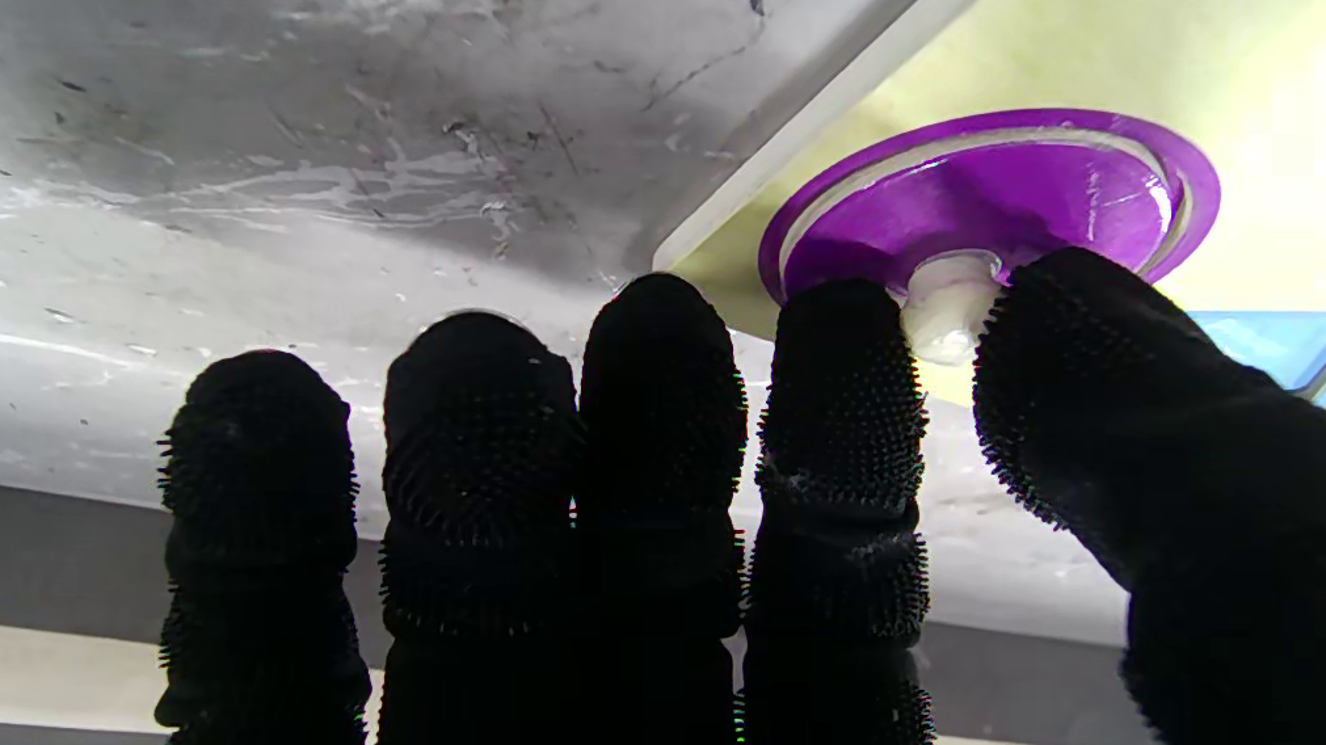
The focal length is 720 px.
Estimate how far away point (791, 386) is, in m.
0.090
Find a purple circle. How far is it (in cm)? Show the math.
Position in the image: (1024, 194)
Opposite edges: (776, 212), (1219, 188)
Span in the image = sqrt((1219 - 776)^2 + (212 - 188)^2) = 444 px
True span ≈ 4.7 cm
Depth = focal length * true span / span in the image = 720 * 4.7 / 444 = 7.6 cm
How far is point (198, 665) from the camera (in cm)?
9.1
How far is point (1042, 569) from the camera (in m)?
0.315
